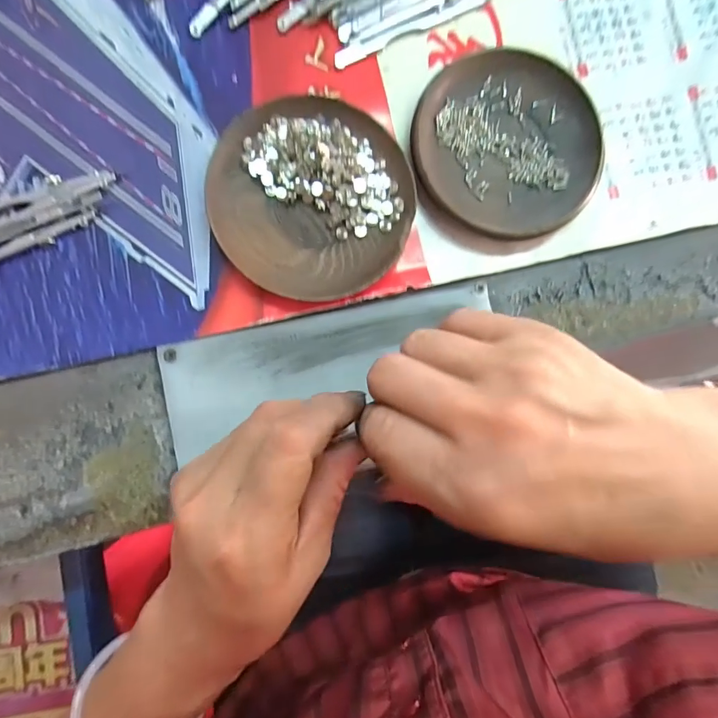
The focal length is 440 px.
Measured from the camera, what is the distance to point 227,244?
0.245m

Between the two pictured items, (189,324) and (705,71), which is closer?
(189,324)

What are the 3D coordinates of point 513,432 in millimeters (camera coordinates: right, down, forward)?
(46, 22, 131)

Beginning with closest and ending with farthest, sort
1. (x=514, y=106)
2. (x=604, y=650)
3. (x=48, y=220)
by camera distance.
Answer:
(x=604, y=650)
(x=48, y=220)
(x=514, y=106)

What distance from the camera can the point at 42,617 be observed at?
0.401 metres

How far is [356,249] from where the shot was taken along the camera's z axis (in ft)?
0.852

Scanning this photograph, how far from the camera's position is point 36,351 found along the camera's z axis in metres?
0.246

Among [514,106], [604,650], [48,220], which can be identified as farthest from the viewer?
[514,106]

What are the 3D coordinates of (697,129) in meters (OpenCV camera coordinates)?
(0.224, -0.152, 0.290)

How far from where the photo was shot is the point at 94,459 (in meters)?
0.250

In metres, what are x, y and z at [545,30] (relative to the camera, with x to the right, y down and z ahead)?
(0.120, -0.211, 0.282)

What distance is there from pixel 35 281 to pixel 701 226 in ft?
1.355

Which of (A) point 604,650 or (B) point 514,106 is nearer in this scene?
(A) point 604,650

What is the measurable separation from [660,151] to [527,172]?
0.313 ft

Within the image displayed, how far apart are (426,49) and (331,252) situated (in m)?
0.145

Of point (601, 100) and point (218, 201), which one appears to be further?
point (601, 100)

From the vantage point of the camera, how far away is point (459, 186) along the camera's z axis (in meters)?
0.265

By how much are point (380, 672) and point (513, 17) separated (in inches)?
15.79

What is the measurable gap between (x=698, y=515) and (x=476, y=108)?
245mm

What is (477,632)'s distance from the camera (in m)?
0.257

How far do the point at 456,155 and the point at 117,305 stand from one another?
0.720ft

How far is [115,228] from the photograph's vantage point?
254 mm

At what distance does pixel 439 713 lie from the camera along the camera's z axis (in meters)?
0.191
